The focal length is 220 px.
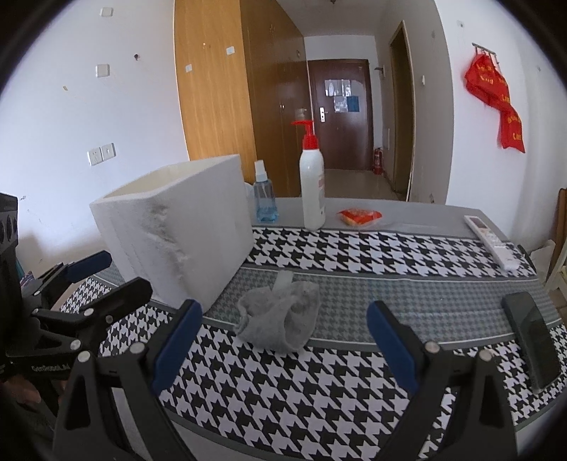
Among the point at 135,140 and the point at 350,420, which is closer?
the point at 350,420

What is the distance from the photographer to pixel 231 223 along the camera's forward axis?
0.28 meters

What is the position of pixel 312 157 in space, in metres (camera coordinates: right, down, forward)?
(0.046, -0.134, 0.327)

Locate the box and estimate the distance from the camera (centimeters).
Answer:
(177, 227), 18.6 centimeters

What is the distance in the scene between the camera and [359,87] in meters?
2.66

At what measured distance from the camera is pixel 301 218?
432 millimetres

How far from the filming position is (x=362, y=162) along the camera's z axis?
3.32 meters

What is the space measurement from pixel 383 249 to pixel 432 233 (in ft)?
0.41

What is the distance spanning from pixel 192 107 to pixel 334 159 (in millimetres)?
2702

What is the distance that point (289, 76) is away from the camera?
184.8 cm

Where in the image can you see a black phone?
(532,336)

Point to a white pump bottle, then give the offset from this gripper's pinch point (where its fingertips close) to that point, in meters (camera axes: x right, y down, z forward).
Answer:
(312, 184), offset (0.045, -0.128, 0.213)

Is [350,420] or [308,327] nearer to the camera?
[350,420]

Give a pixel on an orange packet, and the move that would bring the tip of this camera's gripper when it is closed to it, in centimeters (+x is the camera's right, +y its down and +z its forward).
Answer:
[360,216], offset (13.5, -8.1, 24.0)

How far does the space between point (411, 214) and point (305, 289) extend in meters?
0.33

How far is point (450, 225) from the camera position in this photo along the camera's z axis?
35.3cm

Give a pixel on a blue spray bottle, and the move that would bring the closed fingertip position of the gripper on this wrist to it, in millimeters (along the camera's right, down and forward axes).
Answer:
(264, 198), offset (-39, -119, 282)

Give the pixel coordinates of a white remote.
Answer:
(492,244)

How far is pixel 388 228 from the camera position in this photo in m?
0.37

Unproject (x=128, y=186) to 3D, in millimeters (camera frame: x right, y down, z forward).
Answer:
(-233, -82, 257)

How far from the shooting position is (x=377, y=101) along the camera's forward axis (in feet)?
8.82

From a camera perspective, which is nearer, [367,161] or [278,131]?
[278,131]
